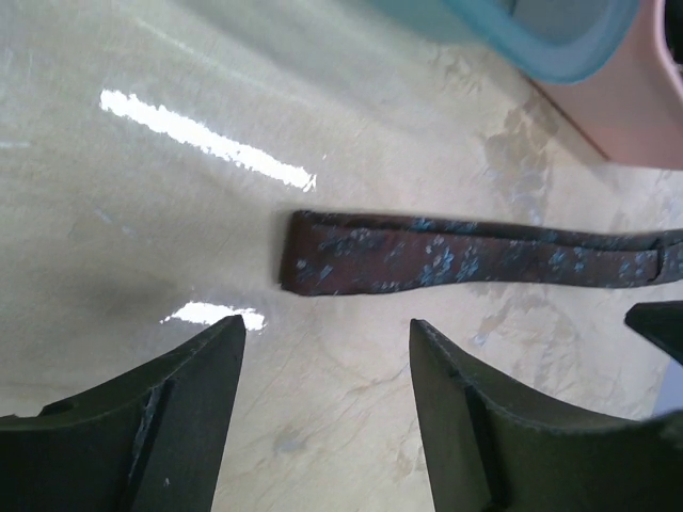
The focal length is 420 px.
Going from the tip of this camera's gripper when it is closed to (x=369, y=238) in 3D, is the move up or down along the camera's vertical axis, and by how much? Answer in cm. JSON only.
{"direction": "up", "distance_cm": 3.4}

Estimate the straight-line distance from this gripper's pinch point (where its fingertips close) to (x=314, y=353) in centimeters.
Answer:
7.1

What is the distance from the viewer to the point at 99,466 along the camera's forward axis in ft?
0.201

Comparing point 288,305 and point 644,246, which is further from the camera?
point 644,246

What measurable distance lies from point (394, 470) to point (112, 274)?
0.220m

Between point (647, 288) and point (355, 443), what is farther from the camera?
point (647, 288)

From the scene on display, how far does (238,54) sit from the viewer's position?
0.161 m

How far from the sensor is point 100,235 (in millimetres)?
145

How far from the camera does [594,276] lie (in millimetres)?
381

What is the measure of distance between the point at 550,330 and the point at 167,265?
1.108 ft

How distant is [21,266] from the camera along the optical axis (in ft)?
0.437

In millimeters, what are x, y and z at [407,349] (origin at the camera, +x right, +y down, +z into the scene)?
(36, 56, 259)

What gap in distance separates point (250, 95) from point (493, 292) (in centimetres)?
22.1

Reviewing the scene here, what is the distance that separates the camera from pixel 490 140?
26.6 centimetres

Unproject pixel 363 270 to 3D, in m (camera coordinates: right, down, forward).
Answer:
(0.007, 0.005, 0.197)

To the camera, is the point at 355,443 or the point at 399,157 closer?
the point at 399,157

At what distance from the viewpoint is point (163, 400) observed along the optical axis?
8.3 centimetres

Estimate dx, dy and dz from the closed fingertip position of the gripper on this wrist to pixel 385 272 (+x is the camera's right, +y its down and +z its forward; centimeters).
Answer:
(2.7, -1.8, 5.9)

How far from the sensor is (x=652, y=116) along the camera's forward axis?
26.0 cm

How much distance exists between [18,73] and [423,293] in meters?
0.212

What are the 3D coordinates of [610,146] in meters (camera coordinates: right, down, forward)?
(0.213, -0.092, 0.334)

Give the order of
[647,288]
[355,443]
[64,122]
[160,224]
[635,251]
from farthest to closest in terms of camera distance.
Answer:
[647,288] > [635,251] > [355,443] > [160,224] > [64,122]

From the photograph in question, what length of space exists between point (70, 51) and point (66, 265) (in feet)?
0.226

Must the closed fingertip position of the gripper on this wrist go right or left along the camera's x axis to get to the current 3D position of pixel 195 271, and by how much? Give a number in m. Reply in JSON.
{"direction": "left", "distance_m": 0.054}

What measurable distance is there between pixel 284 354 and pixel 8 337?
0.354 feet

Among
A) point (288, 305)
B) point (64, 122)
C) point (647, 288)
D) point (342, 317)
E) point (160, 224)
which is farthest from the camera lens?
point (647, 288)

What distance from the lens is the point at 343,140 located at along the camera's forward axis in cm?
19.8
